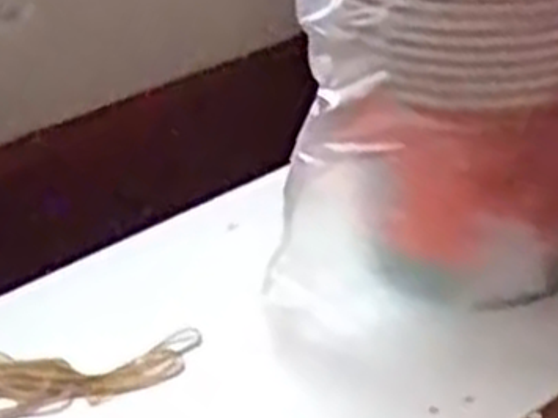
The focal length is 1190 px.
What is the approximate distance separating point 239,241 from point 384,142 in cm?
16.9

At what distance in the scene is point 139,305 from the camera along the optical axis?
0.700 metres

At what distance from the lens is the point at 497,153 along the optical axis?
612 millimetres

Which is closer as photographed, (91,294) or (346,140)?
(346,140)

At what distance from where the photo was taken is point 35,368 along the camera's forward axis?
633 millimetres

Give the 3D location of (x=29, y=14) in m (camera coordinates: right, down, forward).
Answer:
(-0.233, -0.181, 1.108)

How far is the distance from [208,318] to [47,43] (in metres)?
0.530

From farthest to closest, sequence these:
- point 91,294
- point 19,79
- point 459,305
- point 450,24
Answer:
1. point 19,79
2. point 91,294
3. point 459,305
4. point 450,24

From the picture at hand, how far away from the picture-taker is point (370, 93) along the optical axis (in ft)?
1.936

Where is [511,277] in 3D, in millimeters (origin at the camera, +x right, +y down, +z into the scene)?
(126, 37, 643)

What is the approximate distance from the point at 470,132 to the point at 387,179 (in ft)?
0.160

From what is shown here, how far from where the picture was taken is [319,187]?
24.80 inches

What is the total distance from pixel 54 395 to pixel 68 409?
0.036 ft

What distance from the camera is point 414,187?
0.618 m

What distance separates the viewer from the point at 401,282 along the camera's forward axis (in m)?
0.639

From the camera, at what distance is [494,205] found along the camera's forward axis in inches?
24.64

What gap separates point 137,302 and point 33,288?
0.067 meters

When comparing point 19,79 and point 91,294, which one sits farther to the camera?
point 19,79

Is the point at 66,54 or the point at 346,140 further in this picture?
the point at 66,54

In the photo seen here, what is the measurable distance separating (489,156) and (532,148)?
22mm

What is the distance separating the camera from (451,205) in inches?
24.56

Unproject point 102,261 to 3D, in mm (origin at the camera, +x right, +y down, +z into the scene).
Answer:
(-110, 33, 739)

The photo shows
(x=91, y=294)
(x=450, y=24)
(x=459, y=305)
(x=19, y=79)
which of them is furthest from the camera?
(x=19, y=79)
